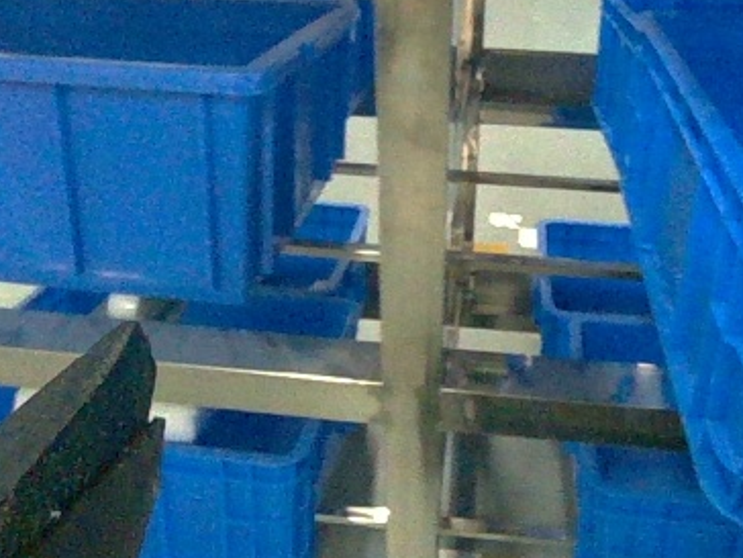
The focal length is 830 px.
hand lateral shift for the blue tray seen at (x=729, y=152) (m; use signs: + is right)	0.148
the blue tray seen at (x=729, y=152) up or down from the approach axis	down
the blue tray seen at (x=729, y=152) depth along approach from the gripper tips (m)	0.296
